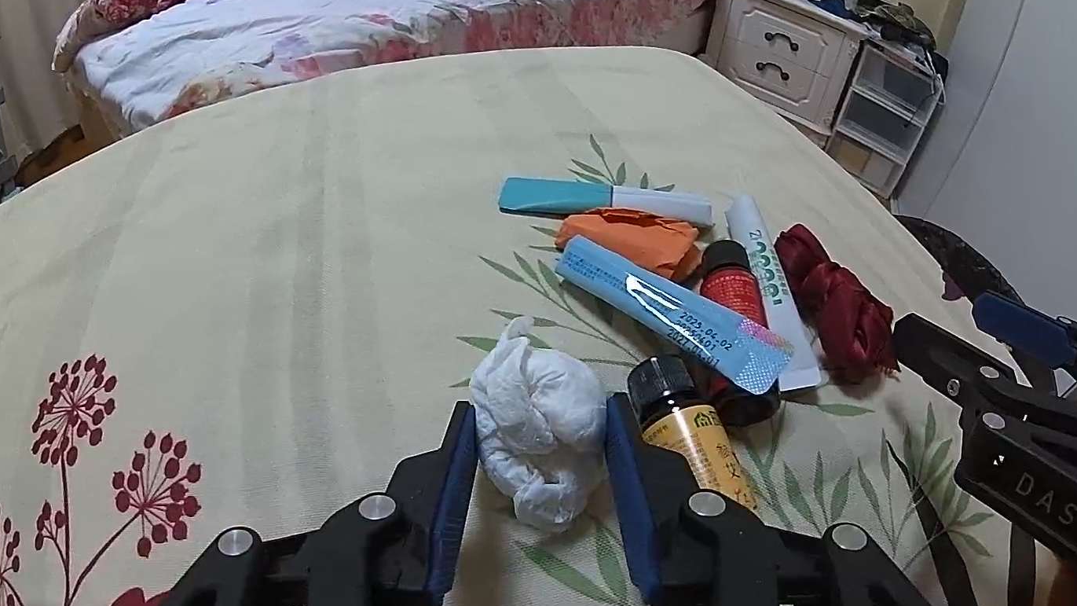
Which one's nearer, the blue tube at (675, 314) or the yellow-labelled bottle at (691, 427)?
I'd say the yellow-labelled bottle.
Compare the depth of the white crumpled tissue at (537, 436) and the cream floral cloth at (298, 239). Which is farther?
The cream floral cloth, it's more distant.
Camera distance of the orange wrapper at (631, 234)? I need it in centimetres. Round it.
The camera is 18 cm from the orange wrapper at (631, 234).
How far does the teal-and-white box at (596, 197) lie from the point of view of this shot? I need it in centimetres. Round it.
About 21 cm.
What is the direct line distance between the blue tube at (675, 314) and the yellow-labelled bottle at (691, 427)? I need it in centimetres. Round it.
Roughly 4 cm in a straight line.
